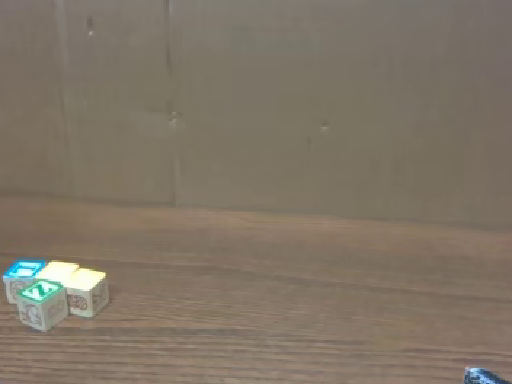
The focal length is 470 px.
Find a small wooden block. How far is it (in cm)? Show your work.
Pixel: (42, 312)
Endpoints: (39, 281), (45, 330)
Span in pixels = sqrt((45 - 39)^2 + (330 - 281)^2) = 49 px
Real span: about 4.3 cm
Depth = focal length * real span / span in pixels = 470 * 4.3 / 49 = 41.2 cm
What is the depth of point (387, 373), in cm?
36.1
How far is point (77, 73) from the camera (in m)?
0.60
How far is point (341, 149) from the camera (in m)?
0.58
